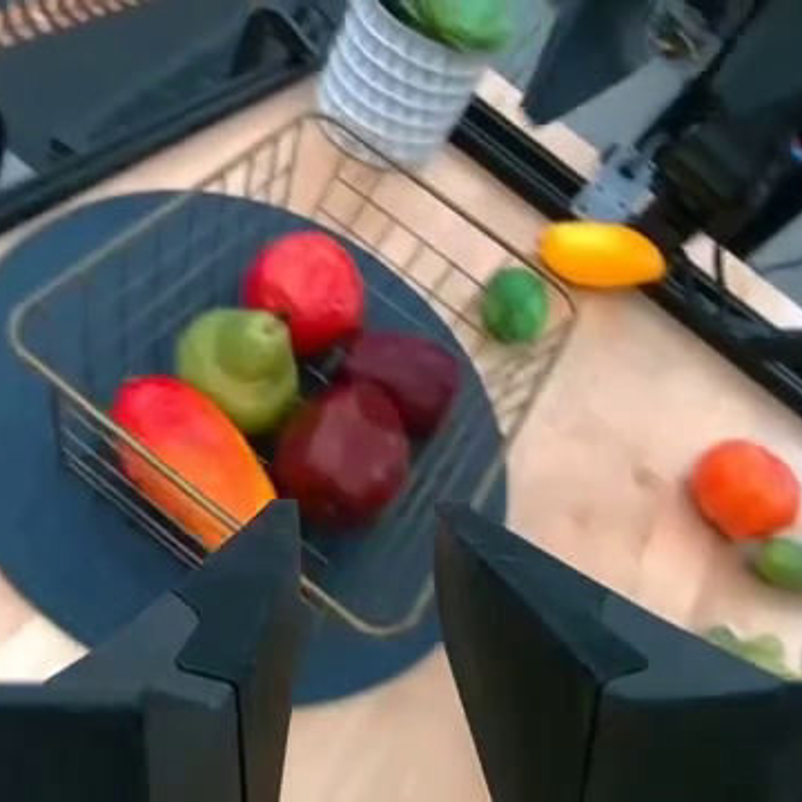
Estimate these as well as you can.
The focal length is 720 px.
Exceeds 3cm in width: the green pear at <235, 341>?
Answer:
Yep.
How far into the scene is the dark red apple at <344, 446>, counting from the camera? Measure in cm.
Answer:
40.4
Looking at this photo, what's the depth of the green pear at <235, 341>? Measure in cm.
Answer:
40.4
How far is the green pear at <235, 341> located from the dark red apple at <344, 446>? Measure in cm.
Answer:
8.4
